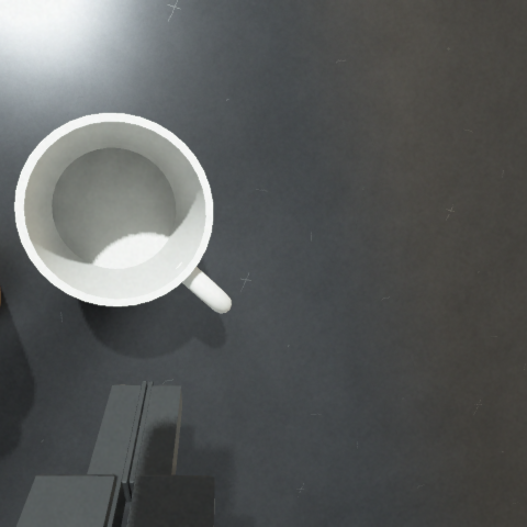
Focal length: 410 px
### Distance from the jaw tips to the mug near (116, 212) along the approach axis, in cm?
12.9 cm along the approach axis.

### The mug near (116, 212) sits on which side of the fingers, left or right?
That's left.

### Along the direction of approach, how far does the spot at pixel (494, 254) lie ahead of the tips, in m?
Around 0.188 m forward.

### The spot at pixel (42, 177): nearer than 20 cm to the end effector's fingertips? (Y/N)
Y

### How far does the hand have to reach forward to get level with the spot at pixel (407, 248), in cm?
Approx. 17.1 cm.

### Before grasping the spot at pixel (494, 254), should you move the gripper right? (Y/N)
Y

